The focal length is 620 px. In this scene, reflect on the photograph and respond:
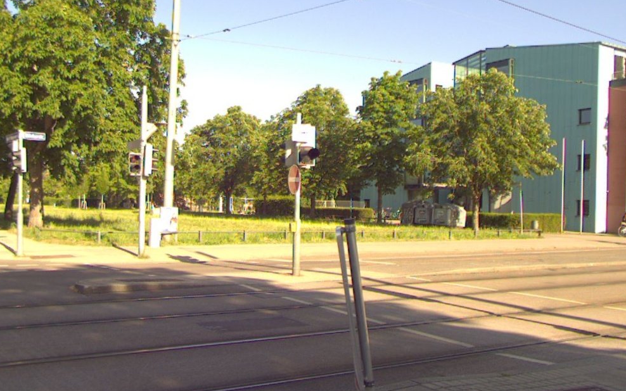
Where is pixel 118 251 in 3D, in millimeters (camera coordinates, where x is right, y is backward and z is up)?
(-5755, -17770, -1586)

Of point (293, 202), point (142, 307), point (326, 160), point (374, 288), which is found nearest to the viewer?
point (142, 307)

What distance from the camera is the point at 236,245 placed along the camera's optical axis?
834 inches

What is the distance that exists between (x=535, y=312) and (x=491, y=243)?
63.4 ft

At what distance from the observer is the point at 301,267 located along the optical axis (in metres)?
14.5

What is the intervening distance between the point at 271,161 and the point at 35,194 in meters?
27.6

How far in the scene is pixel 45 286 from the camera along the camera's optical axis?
9.74m

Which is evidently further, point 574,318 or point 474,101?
point 474,101

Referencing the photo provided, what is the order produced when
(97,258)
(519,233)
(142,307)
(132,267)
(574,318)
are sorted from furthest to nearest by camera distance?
(519,233) > (97,258) > (132,267) > (574,318) > (142,307)

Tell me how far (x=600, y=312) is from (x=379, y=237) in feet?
60.3

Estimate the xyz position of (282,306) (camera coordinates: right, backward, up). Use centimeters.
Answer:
(-44, -888, -151)

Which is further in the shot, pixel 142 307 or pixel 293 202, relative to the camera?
pixel 293 202

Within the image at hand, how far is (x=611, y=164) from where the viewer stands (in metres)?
48.3

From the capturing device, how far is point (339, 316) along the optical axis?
8316mm

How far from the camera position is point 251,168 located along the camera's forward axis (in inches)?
2363

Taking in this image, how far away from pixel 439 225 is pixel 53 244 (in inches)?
990

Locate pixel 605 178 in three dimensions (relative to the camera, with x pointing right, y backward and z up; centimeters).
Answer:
(2087, -4858, 117)

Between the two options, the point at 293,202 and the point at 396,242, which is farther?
the point at 293,202

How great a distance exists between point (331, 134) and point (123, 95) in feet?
88.8

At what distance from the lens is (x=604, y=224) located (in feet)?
159

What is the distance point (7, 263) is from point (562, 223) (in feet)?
144

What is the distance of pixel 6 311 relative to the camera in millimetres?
7587

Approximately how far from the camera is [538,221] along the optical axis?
44.6 meters
